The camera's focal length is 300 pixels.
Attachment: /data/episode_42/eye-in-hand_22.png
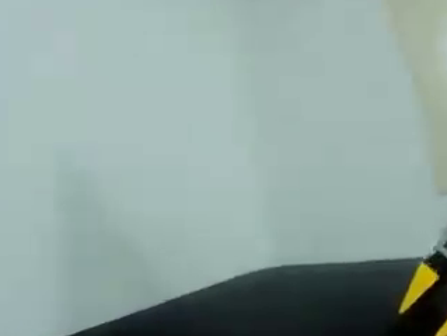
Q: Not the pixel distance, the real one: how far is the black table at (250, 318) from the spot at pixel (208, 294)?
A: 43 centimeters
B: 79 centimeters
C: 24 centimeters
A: C
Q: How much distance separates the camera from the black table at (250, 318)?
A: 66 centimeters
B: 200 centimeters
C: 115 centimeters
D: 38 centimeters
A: D
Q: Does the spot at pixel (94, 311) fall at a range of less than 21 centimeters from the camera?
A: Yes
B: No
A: B
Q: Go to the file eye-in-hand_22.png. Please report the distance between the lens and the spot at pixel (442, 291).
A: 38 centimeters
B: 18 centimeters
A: B
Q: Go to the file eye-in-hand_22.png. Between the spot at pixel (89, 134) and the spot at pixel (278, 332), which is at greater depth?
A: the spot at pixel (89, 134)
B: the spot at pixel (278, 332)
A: A
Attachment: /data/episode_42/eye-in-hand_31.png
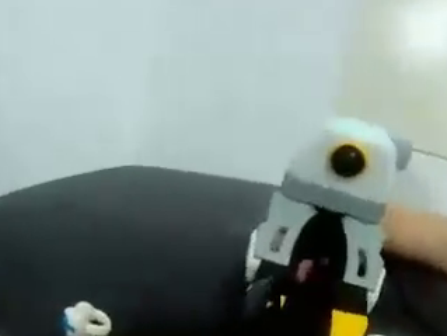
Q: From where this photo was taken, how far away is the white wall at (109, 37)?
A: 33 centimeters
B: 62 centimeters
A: B
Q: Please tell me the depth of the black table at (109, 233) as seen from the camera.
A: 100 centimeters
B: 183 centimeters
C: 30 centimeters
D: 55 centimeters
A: C
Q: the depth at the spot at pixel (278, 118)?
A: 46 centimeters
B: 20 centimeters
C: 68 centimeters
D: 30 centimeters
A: C
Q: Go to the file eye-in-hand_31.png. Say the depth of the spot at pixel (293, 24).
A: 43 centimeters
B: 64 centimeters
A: B
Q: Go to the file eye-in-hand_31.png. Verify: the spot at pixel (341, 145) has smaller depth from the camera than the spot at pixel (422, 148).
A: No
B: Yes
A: B
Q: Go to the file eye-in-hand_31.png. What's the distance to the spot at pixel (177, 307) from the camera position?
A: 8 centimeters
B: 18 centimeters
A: B
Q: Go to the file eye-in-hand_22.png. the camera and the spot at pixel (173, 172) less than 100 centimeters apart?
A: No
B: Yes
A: B
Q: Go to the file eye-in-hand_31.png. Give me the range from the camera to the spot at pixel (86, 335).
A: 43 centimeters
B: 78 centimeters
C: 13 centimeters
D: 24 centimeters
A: C
